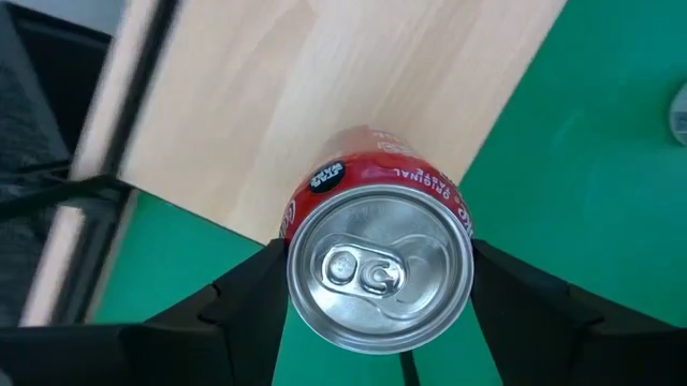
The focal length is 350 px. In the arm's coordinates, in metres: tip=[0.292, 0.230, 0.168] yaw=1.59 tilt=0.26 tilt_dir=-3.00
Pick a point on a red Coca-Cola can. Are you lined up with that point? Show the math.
Red Coca-Cola can: pixel (382, 267)
Where the gripper would land: (378, 256)
Gap right in the image ≈ 0.001 m
Gap up in the image ≈ -0.002 m
Image right, in the arm's axes = (cos(yaw), sin(yaw)) = (cos(1.59), sin(1.59)) = (-0.019, 1.000)
Image up, in the arm's axes = (-sin(yaw), cos(yaw)) = (-1.000, -0.019)
Move = gap right × image right + gap up × image up = 0.001 × (-0.019, 1.000) + (-0.002) × (-1.000, -0.019) = (0.002, 0.001) m
New position = tip + move = (0.292, 0.230) + (0.002, 0.001) = (0.294, 0.231) m
Distance to move = √(0.002² + 0.001²) = 0.002 m
Lined up (within 0.02 m)? 0.002 < 0.02, so yes
